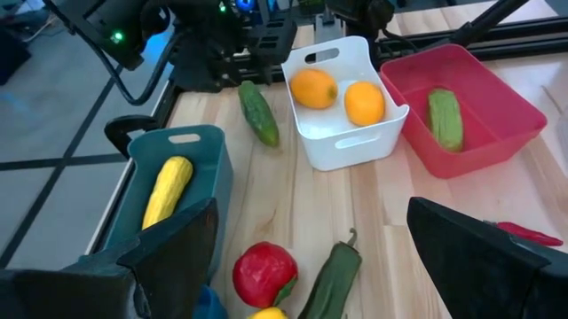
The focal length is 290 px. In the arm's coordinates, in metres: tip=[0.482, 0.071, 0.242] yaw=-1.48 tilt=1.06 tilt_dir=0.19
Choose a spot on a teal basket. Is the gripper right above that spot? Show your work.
Teal basket: pixel (209, 164)
Going straight down, the gripper lands: below the image
Error right in the image ≈ -0.172 m
Error up in the image ≈ 0.227 m
Image right, in the arm's axes = (cos(yaw), sin(yaw)) = (cos(-1.48), sin(-1.48)) = (0.091, -0.996)
Image up, in the arm's axes = (-sin(yaw), cos(yaw)) = (0.996, 0.091)
Move = error right * image right + error up * image up = -0.172 * (0.091, -0.996) + 0.227 * (0.996, 0.091) = (0.210, 0.192) m
Goal = tip + move = (0.482, 0.071) + (0.210, 0.192) = (0.692, 0.263) m
Length of the move = sqrt(0.210^2 + 0.192^2) = 0.285 m
Lined up (within 0.02 m)? 0.285 >= 0.02, so no
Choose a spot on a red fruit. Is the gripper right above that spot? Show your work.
Red fruit: pixel (264, 273)
Going straight down, the gripper lands: below the image
Error right in the image ≈ -0.065 m
Error up in the image ≈ 0.042 m
Image right, in the arm's axes = (cos(yaw), sin(yaw)) = (cos(-1.48), sin(-1.48)) = (0.091, -0.996)
Image up, in the arm's axes = (-sin(yaw), cos(yaw)) = (0.996, 0.091)
Move = error right * image right + error up * image up = -0.065 * (0.091, -0.996) + 0.042 * (0.996, 0.091) = (0.036, 0.069) m
Goal = tip + move = (0.482, 0.071) + (0.036, 0.069) = (0.518, 0.140) m
Length of the move = sqrt(0.036^2 + 0.069^2) = 0.078 m
Lined up (within 0.02 m)? 0.078 >= 0.02, so no
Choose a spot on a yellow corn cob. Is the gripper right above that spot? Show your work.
Yellow corn cob: pixel (167, 190)
Going straight down, the gripper lands: below the image
Error right in the image ≈ -0.214 m
Error up in the image ≈ 0.168 m
Image right, in the arm's axes = (cos(yaw), sin(yaw)) = (cos(-1.48), sin(-1.48)) = (0.091, -0.996)
Image up, in the arm's axes = (-sin(yaw), cos(yaw)) = (0.996, 0.091)
Move = error right * image right + error up * image up = -0.214 * (0.091, -0.996) + 0.168 * (0.996, 0.091) = (0.148, 0.228) m
Goal = tip + move = (0.482, 0.071) + (0.148, 0.228) = (0.630, 0.299) m
Length of the move = sqrt(0.148^2 + 0.228^2) = 0.272 m
Lined up (within 0.02 m)? 0.272 >= 0.02, so no
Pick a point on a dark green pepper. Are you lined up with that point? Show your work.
Dark green pepper: pixel (333, 279)
Going straight down, the gripper lands: below the image
Error right in the image ≈ 0.000 m
Error up in the image ≈ 0.042 m
Image right, in the arm's axes = (cos(yaw), sin(yaw)) = (cos(-1.48), sin(-1.48)) = (0.091, -0.996)
Image up, in the arm's axes = (-sin(yaw), cos(yaw)) = (0.996, 0.091)
Move = error right * image right + error up * image up = 0.000 * (0.091, -0.996) + 0.042 * (0.996, 0.091) = (0.042, 0.004) m
Goal = tip + move = (0.482, 0.071) + (0.042, 0.004) = (0.524, 0.075) m
Length of the move = sqrt(0.042^2 + 0.004^2) = 0.042 m
Lined up (within 0.02 m)? 0.042 >= 0.02, so no
